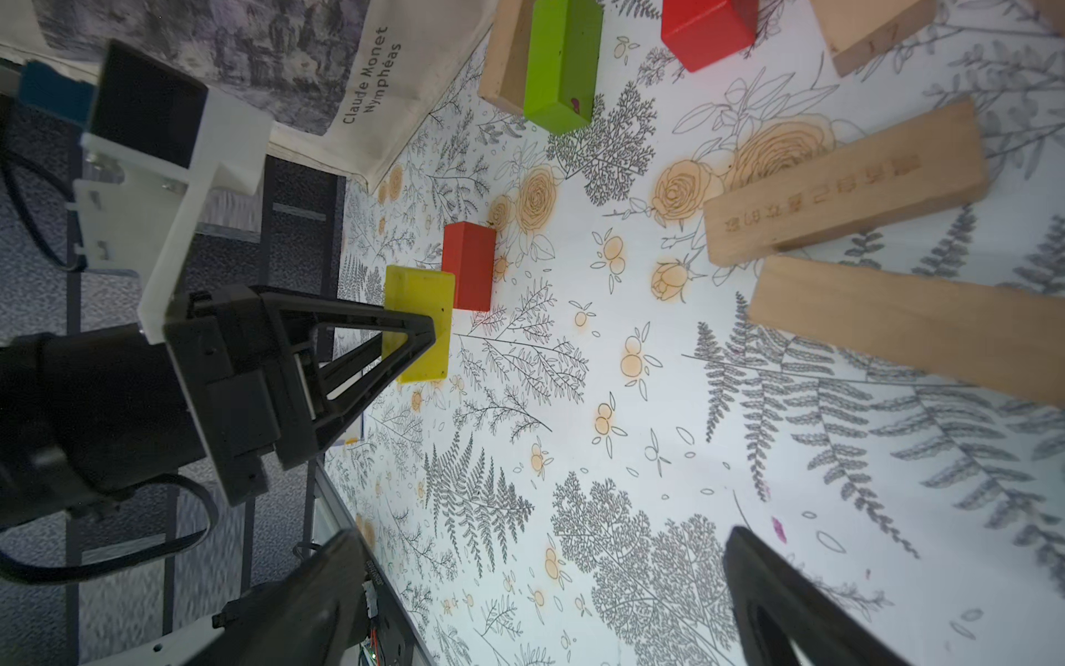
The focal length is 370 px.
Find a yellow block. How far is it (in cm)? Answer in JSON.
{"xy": [419, 292], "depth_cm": 20.3}
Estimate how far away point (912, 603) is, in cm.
11.8
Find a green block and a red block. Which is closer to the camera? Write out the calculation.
Green block: pixel (567, 21), depth ≈ 20.1 cm
Red block: pixel (467, 239), depth ≈ 27.3 cm
Comparison: 20.1 < 27.3
Answer: green block
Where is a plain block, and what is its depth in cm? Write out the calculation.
Position in the image: (915, 170)
Edges: (833, 151), (855, 232)
Apparent size = √((855 − 833)² + (232 − 151)²) = 84 px
True size ≈ 2.6 cm
Depth = focal length × true size ÷ apparent size = 370 × 2.6 ÷ 84 = 11.5 cm
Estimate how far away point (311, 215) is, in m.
0.623
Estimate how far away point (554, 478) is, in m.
0.235
